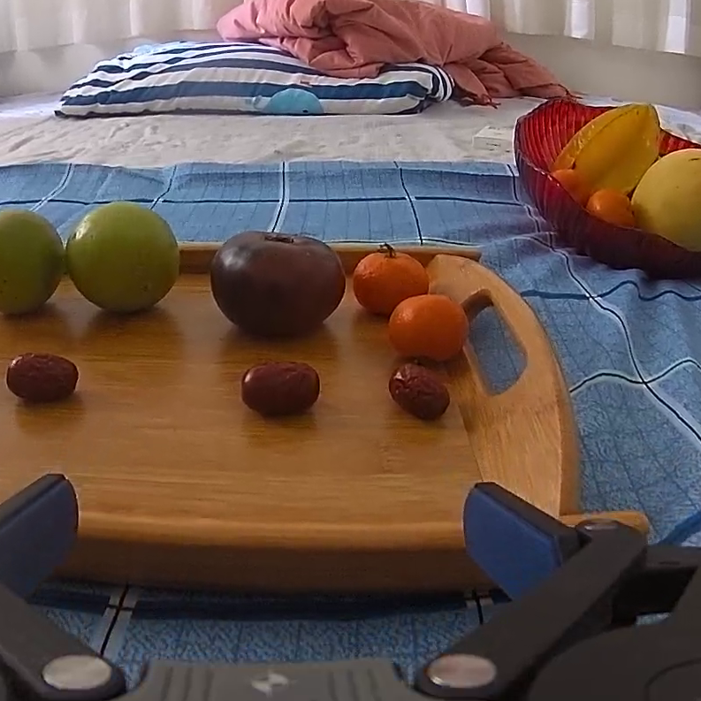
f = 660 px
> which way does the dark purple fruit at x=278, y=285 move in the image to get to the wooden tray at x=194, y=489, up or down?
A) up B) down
B
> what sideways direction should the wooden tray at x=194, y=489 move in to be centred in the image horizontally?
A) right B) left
A
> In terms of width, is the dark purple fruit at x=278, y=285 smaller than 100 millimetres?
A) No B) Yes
B
